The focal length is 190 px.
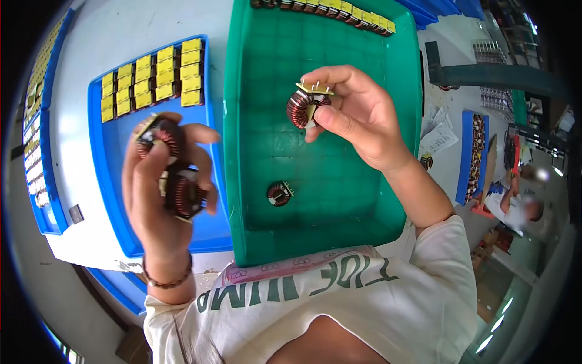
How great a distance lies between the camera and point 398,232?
0.970 feet

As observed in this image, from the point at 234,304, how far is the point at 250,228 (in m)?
0.157

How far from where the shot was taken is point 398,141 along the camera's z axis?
15.5 centimetres

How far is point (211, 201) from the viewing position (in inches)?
5.50

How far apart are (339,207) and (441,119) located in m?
0.347

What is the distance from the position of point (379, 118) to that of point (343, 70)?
0.172 ft

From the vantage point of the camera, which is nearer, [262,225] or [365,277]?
[365,277]

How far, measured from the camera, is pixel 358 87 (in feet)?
0.457

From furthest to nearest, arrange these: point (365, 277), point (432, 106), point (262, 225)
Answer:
1. point (432, 106)
2. point (262, 225)
3. point (365, 277)

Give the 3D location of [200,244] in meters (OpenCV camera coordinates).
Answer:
(-0.152, 0.099, 0.259)

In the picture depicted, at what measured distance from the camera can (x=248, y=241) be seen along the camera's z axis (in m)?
0.277

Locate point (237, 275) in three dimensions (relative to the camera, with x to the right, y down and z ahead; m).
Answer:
(-0.074, 0.118, 0.208)

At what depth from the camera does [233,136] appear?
0.189 meters

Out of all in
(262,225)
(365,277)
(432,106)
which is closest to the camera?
(365,277)

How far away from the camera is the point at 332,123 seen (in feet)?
0.458

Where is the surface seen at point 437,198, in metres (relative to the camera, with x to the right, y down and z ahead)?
(0.198, 0.023, 0.206)

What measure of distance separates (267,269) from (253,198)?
11.7 cm

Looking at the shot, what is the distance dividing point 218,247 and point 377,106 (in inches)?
11.05

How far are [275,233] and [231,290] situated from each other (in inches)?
5.85

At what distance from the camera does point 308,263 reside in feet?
0.723

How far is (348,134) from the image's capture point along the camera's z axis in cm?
14.2
